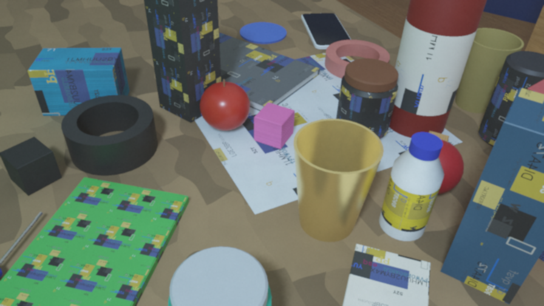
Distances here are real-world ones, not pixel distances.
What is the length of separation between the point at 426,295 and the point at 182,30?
41.0cm

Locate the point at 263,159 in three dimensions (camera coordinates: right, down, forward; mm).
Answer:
(-12, 8, 602)

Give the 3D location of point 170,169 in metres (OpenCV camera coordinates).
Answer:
(-0.129, 0.021, 0.582)

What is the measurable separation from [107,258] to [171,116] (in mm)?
268

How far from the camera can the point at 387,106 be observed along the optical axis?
60.2 centimetres

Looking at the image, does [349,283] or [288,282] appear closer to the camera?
[349,283]

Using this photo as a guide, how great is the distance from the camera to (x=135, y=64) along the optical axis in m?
0.793

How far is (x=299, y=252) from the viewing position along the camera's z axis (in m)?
0.485

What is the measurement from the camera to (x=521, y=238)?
39.7cm

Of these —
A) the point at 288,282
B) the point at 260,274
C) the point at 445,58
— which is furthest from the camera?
the point at 445,58

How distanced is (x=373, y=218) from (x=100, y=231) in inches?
11.88

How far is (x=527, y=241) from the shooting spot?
15.54 inches

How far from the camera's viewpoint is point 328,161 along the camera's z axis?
511mm

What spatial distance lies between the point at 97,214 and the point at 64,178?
9.3cm

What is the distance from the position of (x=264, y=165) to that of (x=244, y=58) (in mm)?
272

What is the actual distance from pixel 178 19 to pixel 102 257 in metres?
0.294

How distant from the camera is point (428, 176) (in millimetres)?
448

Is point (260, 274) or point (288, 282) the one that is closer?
point (260, 274)

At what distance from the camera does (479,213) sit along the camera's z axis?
0.407 metres

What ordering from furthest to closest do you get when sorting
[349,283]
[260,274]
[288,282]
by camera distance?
[288,282] → [349,283] → [260,274]

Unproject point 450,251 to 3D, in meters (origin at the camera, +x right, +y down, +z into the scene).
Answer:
(0.175, 0.097, 0.449)

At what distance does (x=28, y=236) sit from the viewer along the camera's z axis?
0.491 m
